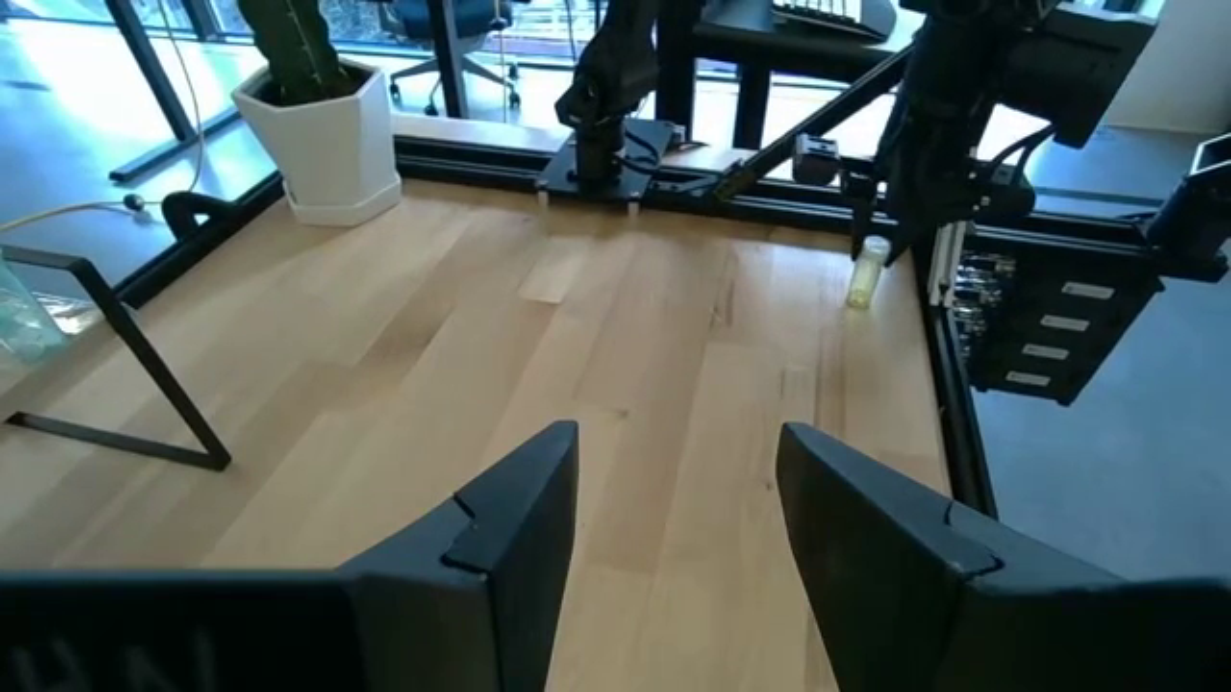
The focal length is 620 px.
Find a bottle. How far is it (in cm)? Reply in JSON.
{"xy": [874, 256], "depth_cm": 55.9}
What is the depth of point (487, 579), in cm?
6.1
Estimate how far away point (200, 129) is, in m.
2.72
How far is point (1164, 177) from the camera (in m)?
2.51
